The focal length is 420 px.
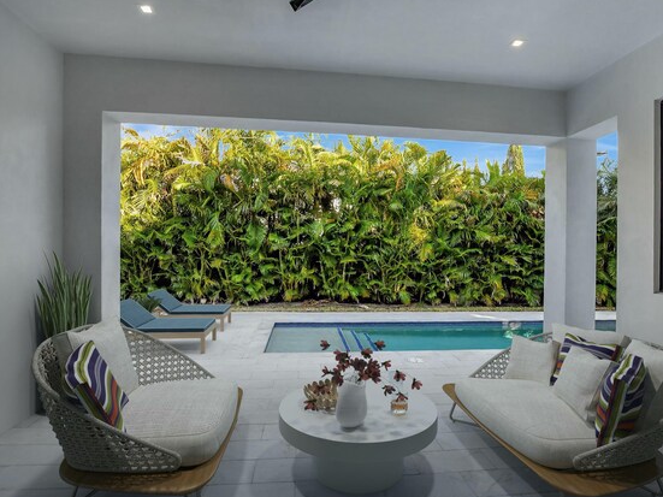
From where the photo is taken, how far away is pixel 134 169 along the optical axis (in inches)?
337

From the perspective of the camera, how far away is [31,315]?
11.8ft

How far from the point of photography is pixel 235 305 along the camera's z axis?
9.14 meters

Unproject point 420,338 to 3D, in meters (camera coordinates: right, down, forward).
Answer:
(1.54, 1.56, 7.11)

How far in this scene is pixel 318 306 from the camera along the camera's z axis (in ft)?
30.5

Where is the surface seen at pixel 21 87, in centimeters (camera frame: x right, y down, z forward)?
(-250, -130, 346)

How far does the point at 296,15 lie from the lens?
11.1ft

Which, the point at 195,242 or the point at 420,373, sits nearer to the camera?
the point at 420,373

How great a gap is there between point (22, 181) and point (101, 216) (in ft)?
2.50

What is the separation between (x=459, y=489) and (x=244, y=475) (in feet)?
4.29

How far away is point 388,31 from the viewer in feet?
11.8

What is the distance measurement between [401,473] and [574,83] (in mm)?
4452

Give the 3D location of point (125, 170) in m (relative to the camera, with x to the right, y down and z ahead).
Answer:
(-4.16, -1.58, 8.60)

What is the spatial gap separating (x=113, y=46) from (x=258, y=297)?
594 centimetres

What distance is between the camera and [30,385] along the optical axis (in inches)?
142

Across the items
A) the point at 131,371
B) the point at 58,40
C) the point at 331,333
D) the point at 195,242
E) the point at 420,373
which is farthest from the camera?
the point at 195,242

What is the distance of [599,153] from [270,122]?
907 cm

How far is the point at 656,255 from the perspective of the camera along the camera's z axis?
3.51m

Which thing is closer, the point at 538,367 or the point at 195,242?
the point at 538,367

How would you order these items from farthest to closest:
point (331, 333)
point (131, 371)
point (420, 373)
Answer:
point (331, 333) > point (420, 373) > point (131, 371)

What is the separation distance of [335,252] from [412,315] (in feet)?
6.96

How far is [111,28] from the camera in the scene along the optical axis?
365 cm

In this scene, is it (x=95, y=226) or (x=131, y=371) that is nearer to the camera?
(x=131, y=371)
